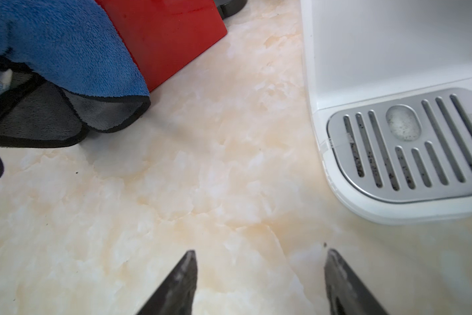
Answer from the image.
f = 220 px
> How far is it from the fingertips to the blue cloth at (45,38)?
Approx. 216 millimeters
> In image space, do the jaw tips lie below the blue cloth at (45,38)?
Yes
